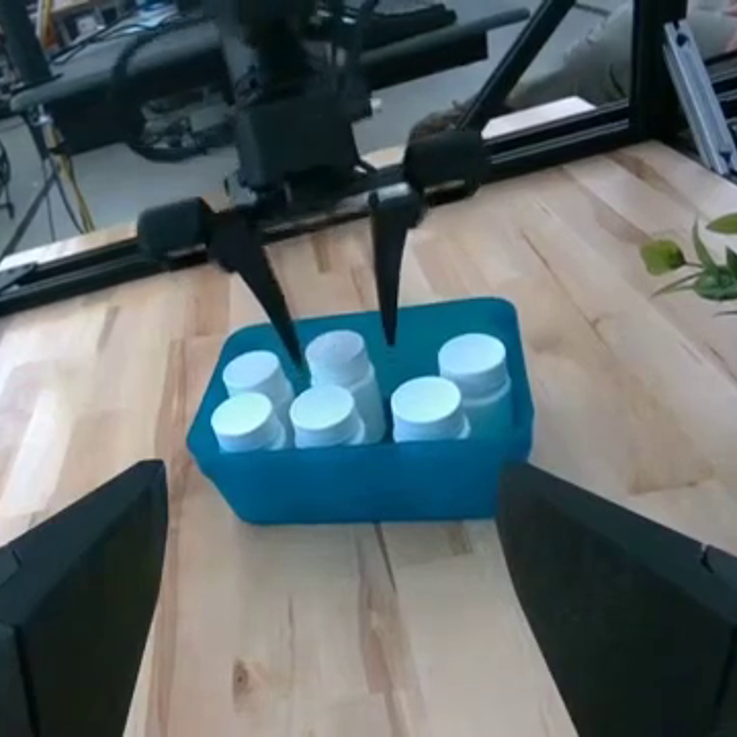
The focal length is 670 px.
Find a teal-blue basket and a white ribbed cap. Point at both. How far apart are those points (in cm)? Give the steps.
Teal-blue basket: pixel (387, 482), depth ≈ 34.7 cm
White ribbed cap: pixel (469, 357), depth ≈ 35.5 cm
Difference across the image ≈ 8.0 cm
Depth difference = 35.5 - 34.7 = 0.8 cm
Total distance = √(difference across the image² + depth difference²) = √(8.0² + 0.8²) = 8.0 cm
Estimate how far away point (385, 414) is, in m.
0.43
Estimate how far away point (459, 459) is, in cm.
32.7
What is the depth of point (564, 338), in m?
0.46
